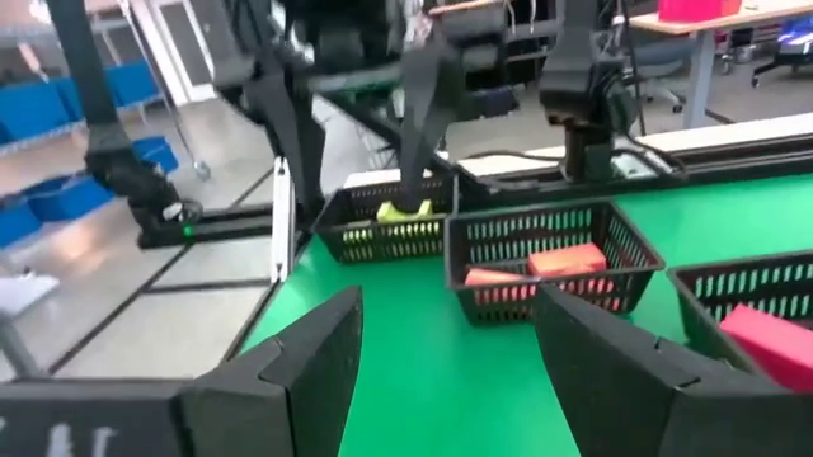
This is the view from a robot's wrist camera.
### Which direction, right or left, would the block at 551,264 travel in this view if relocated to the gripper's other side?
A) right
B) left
B) left

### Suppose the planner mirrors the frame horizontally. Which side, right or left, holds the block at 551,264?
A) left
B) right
A) left

